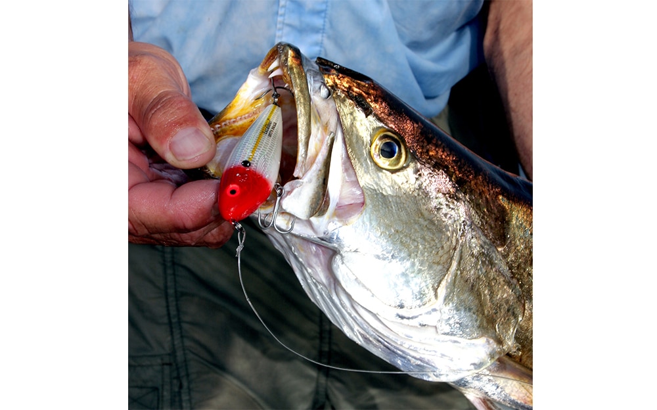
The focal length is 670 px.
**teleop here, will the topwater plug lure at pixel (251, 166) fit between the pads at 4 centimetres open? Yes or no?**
Yes.

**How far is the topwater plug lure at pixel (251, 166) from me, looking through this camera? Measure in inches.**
12.9 inches.

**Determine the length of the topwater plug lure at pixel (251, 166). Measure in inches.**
2.6 inches.

